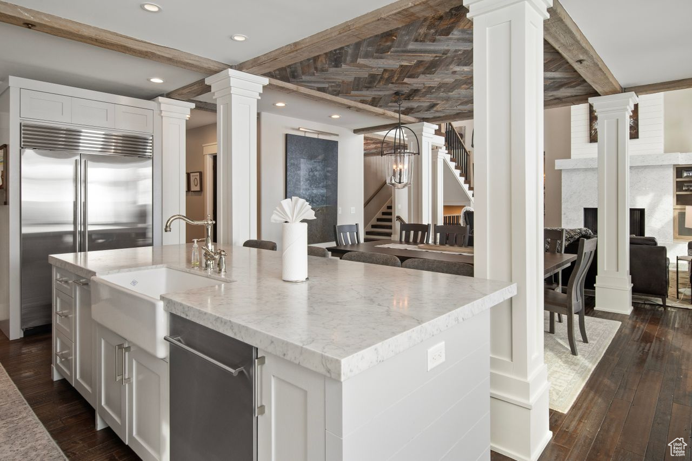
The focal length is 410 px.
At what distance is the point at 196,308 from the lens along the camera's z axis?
1.44m

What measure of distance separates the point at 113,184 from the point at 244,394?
392cm

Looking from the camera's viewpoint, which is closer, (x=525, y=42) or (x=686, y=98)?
(x=525, y=42)

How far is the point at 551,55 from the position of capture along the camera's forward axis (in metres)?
3.57

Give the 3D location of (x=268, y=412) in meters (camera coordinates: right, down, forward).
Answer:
(-0.23, 0.54, 1.22)

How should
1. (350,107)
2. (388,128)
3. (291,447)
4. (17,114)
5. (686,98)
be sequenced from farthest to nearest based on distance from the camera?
(686,98) → (388,128) → (350,107) → (17,114) → (291,447)

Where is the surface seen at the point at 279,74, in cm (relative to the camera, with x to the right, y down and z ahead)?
(-67, -156, 416)

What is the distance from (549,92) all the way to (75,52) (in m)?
4.82

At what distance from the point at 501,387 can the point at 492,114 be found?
4.63 ft

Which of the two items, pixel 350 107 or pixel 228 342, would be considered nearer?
pixel 228 342

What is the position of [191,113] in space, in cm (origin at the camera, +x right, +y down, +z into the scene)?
(-218, -166, 584)

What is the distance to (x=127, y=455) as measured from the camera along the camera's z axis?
206 centimetres

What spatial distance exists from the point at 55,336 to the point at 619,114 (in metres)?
5.64

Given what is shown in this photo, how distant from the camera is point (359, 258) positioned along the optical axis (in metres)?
2.84

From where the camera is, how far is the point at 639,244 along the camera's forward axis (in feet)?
16.7

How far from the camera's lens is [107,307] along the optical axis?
75.6 inches

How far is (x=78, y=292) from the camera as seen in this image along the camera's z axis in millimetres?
2410

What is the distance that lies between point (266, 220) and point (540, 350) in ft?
14.5

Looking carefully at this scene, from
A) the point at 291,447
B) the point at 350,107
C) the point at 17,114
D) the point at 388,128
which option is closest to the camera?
the point at 291,447

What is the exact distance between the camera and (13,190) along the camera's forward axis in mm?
3777

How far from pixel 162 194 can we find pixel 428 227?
3256mm

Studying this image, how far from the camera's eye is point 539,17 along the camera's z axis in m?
2.18

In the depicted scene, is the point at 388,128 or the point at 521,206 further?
the point at 388,128
